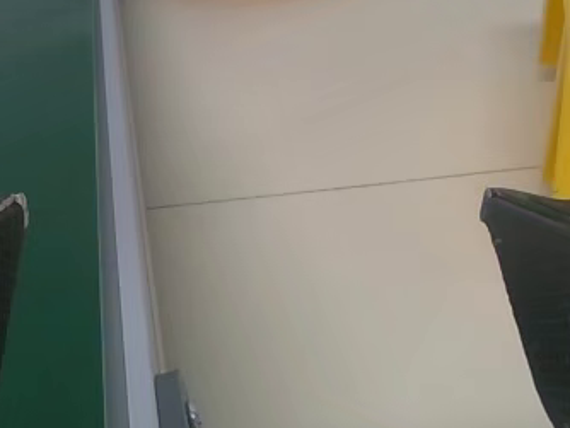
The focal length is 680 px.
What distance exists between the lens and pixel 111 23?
11.87 inches

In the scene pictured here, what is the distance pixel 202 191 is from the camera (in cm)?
30.6

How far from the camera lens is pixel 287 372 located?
0.226m

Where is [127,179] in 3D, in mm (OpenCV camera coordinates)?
(-49, -11, 203)

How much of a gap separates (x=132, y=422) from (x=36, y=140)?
0.126 m

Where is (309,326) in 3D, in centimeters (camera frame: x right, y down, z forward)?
(0.8, 3.8, 24.0)

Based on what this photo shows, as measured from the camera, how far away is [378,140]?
31.9 cm

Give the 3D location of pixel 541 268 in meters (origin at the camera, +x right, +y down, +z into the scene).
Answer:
(0.032, 0.007, 0.090)

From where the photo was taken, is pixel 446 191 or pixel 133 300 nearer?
pixel 133 300

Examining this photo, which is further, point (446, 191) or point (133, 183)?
point (446, 191)

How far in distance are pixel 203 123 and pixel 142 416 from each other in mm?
229

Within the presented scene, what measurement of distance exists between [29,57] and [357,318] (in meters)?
0.177

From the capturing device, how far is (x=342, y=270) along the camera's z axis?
0.259m

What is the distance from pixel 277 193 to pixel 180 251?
52 mm

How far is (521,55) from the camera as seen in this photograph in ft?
1.174

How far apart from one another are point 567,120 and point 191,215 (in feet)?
0.497

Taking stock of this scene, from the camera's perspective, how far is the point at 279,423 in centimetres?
21.2

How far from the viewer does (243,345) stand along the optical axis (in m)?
0.237

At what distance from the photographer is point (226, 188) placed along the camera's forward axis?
12.02 inches

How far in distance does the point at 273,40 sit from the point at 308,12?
3.9 cm
